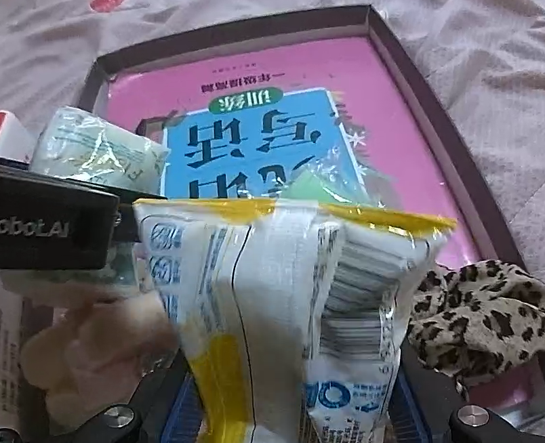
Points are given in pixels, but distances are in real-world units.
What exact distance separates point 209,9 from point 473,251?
33.1cm

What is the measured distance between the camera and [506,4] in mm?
305

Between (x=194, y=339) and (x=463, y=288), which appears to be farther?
(x=463, y=288)

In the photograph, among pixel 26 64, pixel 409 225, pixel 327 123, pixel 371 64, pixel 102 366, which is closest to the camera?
pixel 409 225

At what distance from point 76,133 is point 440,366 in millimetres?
156

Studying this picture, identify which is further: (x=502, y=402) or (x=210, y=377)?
(x=502, y=402)

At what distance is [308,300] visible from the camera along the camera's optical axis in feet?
0.274

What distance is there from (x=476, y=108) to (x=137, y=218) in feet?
0.780

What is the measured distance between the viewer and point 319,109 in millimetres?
269

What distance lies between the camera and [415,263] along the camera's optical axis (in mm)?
82

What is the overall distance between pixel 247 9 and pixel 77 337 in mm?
337

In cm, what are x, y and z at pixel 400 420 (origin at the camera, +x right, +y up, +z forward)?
(2.8, -4.5, 8.4)

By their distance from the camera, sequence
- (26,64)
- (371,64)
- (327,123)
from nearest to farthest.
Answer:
(327,123) → (371,64) → (26,64)

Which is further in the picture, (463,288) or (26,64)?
(26,64)

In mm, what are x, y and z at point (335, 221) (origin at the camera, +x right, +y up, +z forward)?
(12, 0, 83)

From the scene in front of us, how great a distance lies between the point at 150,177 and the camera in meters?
0.156

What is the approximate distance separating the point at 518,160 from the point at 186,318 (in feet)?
0.703

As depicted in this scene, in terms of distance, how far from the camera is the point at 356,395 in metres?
0.091

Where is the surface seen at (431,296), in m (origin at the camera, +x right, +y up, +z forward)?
(0.061, -0.029, 0.152)

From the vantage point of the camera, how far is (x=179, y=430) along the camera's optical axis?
0.081 metres

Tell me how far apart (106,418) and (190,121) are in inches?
9.21

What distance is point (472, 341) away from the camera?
0.118 metres

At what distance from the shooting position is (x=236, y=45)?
31.1cm
